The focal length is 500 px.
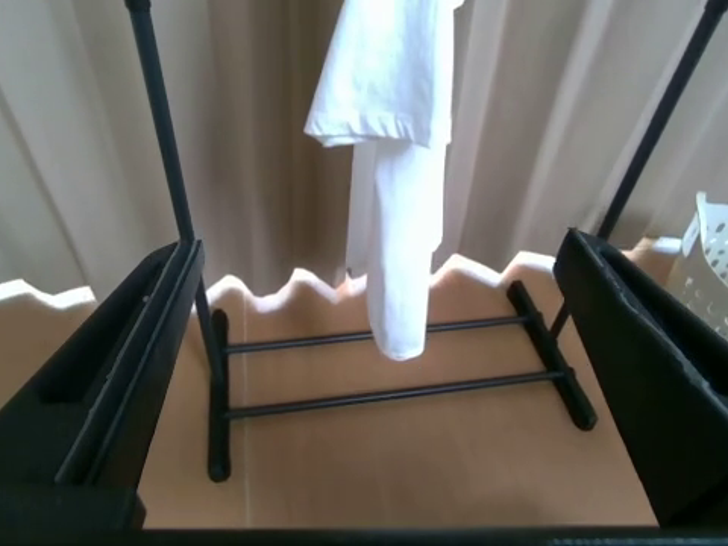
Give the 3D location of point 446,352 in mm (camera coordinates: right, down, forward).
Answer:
(194, 188, 1189)

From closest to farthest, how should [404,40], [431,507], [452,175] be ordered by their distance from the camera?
[404,40] < [431,507] < [452,175]

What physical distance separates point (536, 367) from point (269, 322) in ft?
2.12

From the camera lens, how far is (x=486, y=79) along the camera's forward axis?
3.331 feet

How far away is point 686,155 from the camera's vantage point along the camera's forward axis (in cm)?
121.8

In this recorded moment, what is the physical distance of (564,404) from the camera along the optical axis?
3.607 ft

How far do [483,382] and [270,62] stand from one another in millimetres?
791

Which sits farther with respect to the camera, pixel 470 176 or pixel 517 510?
pixel 470 176

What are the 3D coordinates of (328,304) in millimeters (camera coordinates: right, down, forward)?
(-95, 79, 1283)

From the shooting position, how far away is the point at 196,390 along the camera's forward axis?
1085mm

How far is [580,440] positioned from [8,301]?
4.614 feet

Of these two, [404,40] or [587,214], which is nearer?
[404,40]

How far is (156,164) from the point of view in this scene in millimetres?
971

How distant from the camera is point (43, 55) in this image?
2.620ft

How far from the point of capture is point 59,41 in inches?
31.11

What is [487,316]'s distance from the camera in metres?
1.28

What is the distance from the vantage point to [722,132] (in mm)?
1194

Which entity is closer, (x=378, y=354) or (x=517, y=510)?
(x=517, y=510)

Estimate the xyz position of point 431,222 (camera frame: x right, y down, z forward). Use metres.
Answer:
(0.078, -0.060, 0.586)

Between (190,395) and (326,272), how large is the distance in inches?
17.08

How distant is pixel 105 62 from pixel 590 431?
1.18 meters

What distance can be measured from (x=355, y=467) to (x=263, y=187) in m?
0.60

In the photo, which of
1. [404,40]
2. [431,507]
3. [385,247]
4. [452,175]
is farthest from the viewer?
[452,175]
